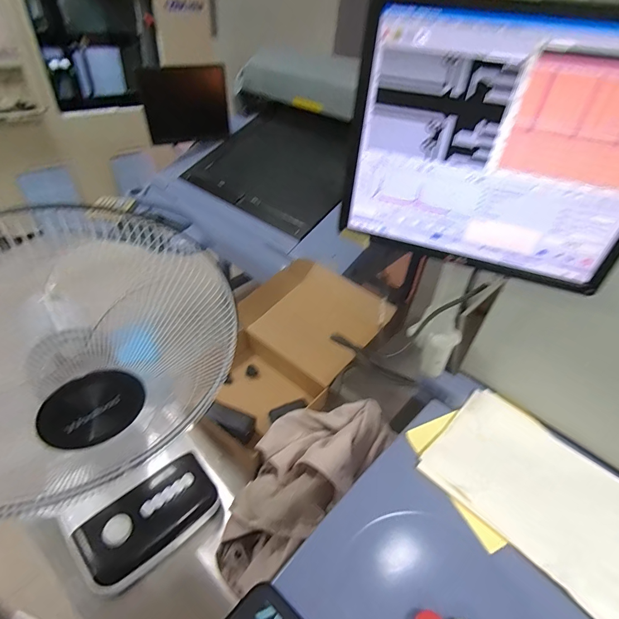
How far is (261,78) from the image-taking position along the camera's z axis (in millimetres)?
1722

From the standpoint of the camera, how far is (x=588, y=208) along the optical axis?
1.460 ft

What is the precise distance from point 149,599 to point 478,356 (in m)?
0.785

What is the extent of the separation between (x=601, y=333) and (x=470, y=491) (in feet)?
1.143

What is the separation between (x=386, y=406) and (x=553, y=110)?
1.020m

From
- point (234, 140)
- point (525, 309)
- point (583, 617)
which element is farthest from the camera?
point (234, 140)

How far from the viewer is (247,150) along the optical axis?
170.4 centimetres

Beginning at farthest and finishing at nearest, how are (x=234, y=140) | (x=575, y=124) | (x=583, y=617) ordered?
(x=234, y=140), (x=583, y=617), (x=575, y=124)

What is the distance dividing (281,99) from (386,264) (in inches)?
40.36

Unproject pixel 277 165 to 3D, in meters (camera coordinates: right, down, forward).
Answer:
(-0.152, -0.681, 1.733)

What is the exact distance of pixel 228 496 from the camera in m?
0.801

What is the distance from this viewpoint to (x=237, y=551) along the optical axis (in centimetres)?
69.8

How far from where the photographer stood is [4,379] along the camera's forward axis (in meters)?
0.473

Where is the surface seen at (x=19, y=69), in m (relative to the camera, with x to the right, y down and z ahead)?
(-1.624, -1.343, 2.051)

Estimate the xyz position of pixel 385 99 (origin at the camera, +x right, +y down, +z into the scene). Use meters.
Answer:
(0.097, -0.267, 0.467)

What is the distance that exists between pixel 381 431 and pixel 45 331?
668mm

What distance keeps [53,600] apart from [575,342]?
156.0 centimetres

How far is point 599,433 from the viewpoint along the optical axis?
2.064 ft

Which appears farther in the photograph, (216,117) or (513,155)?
(216,117)

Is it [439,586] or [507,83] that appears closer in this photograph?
[507,83]

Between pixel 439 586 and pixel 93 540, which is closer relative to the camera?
pixel 439 586

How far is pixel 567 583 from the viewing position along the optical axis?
0.485 metres

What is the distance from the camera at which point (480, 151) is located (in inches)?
17.99
